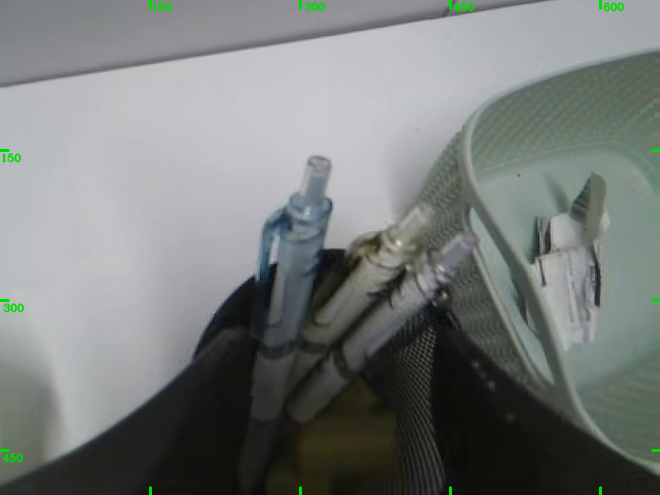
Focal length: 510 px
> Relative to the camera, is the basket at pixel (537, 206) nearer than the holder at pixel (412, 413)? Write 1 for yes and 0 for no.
0
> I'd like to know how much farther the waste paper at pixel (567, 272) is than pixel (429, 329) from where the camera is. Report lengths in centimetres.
11.1 centimeters
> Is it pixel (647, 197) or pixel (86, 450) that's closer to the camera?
pixel (86, 450)
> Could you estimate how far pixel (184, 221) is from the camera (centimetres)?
24.4 centimeters
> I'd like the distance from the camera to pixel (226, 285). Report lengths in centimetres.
24.0 centimeters
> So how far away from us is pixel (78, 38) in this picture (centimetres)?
23.3 centimeters
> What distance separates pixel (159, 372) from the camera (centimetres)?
22.1 centimeters
